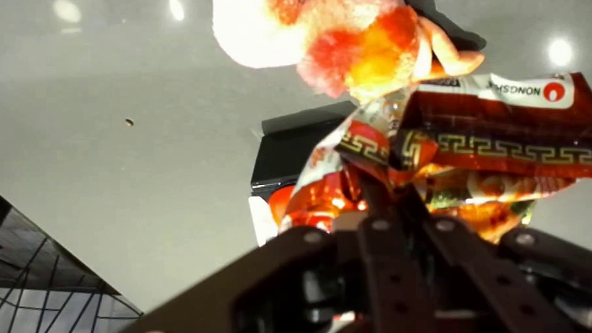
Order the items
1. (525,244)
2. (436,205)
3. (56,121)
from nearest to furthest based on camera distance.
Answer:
(525,244), (436,205), (56,121)

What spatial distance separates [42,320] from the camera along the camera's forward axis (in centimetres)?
288.1

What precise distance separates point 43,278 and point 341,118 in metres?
3.022

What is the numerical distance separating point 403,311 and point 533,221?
61.6cm

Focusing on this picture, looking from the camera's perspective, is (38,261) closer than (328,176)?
No

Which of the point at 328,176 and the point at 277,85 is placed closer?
the point at 328,176

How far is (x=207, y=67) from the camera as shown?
501mm

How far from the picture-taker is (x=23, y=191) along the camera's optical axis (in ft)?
2.612

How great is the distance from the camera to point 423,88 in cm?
16.7

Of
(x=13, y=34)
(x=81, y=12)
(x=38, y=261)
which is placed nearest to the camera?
(x=81, y=12)

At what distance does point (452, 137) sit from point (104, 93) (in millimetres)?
495

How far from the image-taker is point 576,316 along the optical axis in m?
0.111

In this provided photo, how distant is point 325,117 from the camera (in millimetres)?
532

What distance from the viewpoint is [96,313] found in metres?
2.852

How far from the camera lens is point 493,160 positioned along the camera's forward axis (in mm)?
155

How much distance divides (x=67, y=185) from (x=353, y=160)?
70.2 centimetres

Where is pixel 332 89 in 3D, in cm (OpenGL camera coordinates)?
(2.7, 5.8, -36.4)

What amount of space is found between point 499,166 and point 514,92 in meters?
0.032

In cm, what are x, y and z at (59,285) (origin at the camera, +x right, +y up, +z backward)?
(-144.1, -72.4, -299.4)

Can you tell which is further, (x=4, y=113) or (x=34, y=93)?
(x=4, y=113)

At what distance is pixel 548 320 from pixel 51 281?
3324mm

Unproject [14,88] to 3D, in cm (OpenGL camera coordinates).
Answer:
(-34.1, 9.5, -58.9)

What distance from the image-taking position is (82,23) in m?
0.483
